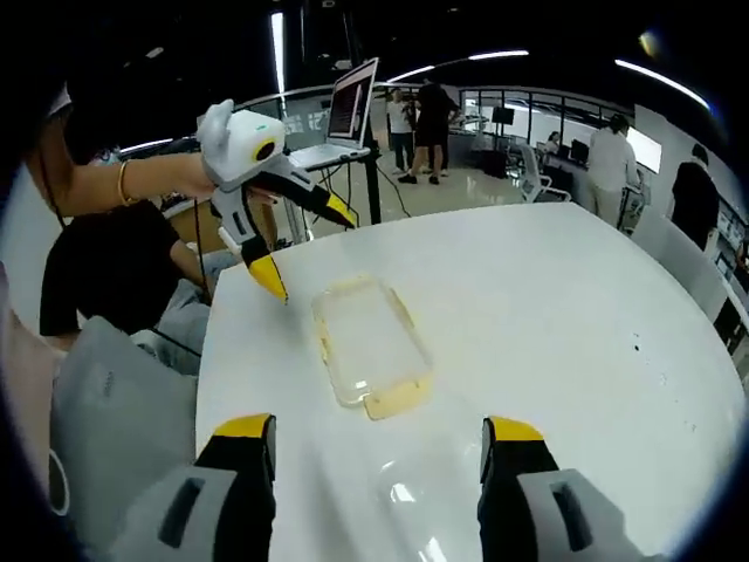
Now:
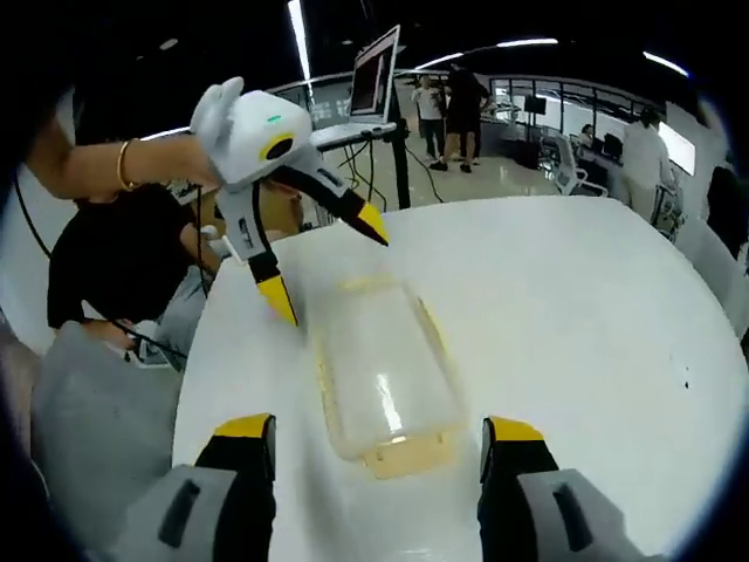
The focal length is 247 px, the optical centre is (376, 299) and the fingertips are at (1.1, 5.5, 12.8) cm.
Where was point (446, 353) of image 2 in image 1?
[414, 327]
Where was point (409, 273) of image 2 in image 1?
[384, 274]
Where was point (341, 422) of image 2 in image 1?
[339, 379]
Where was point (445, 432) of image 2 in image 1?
[420, 380]
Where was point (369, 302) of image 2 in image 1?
[352, 297]
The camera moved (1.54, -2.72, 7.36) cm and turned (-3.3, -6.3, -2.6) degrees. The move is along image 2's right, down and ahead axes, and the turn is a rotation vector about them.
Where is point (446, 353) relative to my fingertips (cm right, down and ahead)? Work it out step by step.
Same point in image 1: (414, 327)
Lens distortion: small
Corrected for the turn = (414, 327) rotated by (3.3, 6.3, 2.6) degrees = (441, 315)
Shift in y = 315 − 353 = -38 px
Pixels from centre = 315 − 299 = 16 px
Depth = (focal length × move down − pixels from centre × move ahead) ÷ shift = (247 × (-2.72) − 16 × 7.36) ÷ (-38) = (-671.84 − 117.76) ÷ (-38) = -789.6 ÷ (-38) = 20.8 cm
Right of the camera ≈ 6.2 cm
Down from the camera ≈ 4.8 cm
From the fingertips = (right, down, depth) − fingertips = (6.2, 4.8, 20.8) − (1.1, 5.5, 12.8) = (5.1, -0.7, 8.0) cm
Between the fingers? no
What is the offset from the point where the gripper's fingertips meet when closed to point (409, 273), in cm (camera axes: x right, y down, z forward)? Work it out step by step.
Same point in image 1: (384, 274)
Lens distortion: small
Corrected for the turn = (384, 274) rotated by (3.3, 6.3, 2.6) degrees = (413, 260)
Shift in y = 260 − 273 = -13 px
Pixels from centre = 260 − 299 = -39 px
Depth = (focal length × move down − pixels from centre × move ahead) ÷ shift = (247 × (-2.72) − (-39) × 7.36) ÷ (-13) = (-671.84 − (-287.04)) ÷ (-13) = -384.8 ÷ (-13) = 29.6 cm
Right of the camera = (x − centre x) × depth ÷ focal length = (409 − 376) × 29.6 ÷ 247 = 4.0 cm
Down from the camera = (y − centre y) × depth ÷ focal length = (273 − 299) × 29.6 ÷ 247 = -3.1 cm
From the fingertips = (right, down, depth) − fingertips = (4.0, -3.1, 29.6) − (1.1, 5.5, 12.8) = (2.9, -8.6, 16.8) cm
Between the fingers? no
